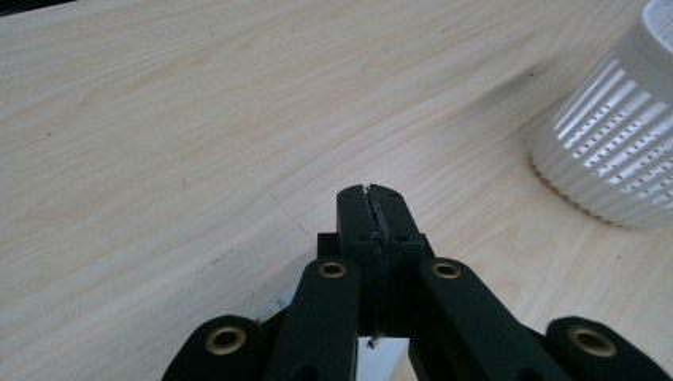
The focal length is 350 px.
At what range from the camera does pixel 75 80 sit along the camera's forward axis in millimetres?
231

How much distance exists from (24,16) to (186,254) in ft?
0.784

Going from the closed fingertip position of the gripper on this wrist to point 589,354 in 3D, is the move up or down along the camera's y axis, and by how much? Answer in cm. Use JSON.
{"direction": "down", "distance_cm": 1.8}

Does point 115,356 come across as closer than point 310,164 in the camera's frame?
Yes

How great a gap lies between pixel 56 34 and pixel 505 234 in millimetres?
343

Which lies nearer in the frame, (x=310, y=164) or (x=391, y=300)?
(x=391, y=300)

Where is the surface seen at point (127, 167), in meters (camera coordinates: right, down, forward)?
(-0.122, -0.014, 0.200)

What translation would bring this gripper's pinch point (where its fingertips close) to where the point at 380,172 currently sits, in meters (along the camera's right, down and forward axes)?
(0.018, -0.019, 0.108)

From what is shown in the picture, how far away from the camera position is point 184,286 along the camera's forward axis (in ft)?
0.556

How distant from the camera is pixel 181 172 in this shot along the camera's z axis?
20.3 cm

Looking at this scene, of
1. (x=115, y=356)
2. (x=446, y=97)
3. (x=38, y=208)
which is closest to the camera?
(x=115, y=356)

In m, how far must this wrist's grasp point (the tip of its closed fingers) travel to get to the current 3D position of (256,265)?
0.089

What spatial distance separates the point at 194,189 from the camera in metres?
0.198

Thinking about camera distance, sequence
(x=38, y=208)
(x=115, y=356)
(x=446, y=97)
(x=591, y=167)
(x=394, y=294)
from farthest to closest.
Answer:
(x=446, y=97)
(x=591, y=167)
(x=38, y=208)
(x=115, y=356)
(x=394, y=294)

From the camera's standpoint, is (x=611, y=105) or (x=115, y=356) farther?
(x=611, y=105)

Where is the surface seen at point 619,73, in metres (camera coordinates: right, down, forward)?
(0.144, -0.060, 0.174)

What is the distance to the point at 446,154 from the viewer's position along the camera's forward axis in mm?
237

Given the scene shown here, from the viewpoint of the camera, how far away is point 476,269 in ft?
0.637

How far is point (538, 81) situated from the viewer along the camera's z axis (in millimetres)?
294

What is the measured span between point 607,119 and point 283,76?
0.205m

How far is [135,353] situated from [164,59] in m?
0.199

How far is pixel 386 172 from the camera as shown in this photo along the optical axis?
22.3cm

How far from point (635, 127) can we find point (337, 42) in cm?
21.1

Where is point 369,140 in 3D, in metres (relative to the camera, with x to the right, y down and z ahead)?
(0.022, -0.034, 0.235)

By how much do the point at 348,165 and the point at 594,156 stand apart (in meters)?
0.143

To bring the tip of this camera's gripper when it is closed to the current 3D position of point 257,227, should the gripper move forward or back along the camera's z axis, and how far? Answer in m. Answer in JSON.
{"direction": "forward", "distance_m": 0.077}

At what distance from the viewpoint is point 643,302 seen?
0.197 metres
